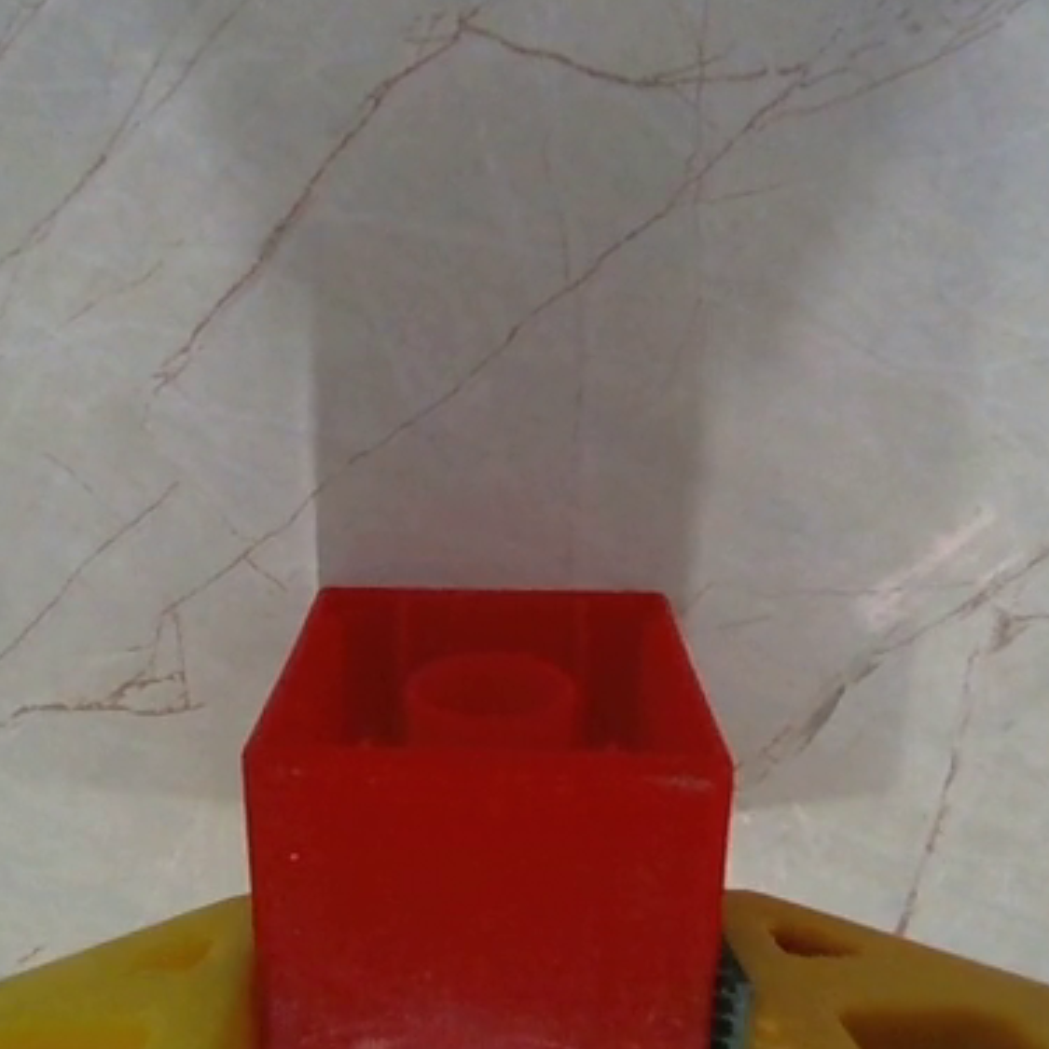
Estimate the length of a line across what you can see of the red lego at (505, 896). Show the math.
Real size: about 3.1 cm
Opposite edges: (251, 894), (721, 899)
Apparent size = sqrt((721 - 251)^2 + (899 - 894)^2) = 470 px
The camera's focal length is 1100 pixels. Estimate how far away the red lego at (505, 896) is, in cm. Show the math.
Depth = focal length * real size / apparent size = 1100 * 3.1 / 470 = 7.3 cm
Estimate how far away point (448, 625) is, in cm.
9.7
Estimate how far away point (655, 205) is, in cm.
9.0
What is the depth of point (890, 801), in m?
0.105
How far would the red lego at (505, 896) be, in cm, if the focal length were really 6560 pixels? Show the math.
Depth = focal length * real size / apparent size = 6560 * 3.1 / 470 = 43.3 cm
